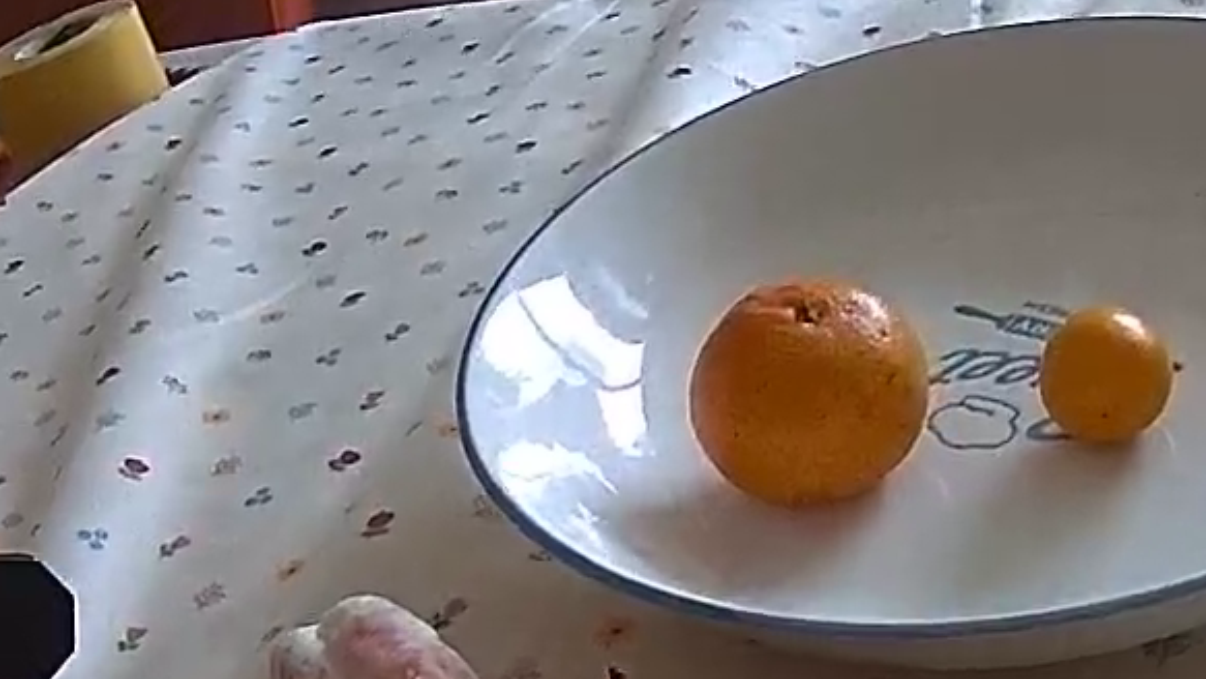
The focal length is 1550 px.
**Facing the same way as the lens, would the orange at (x=813, y=381) be off to your left or right?**
Right

**Does hugging the left side of the frame give more or less clearance from the orange at (x=813, y=381) than hugging the right side?**
More

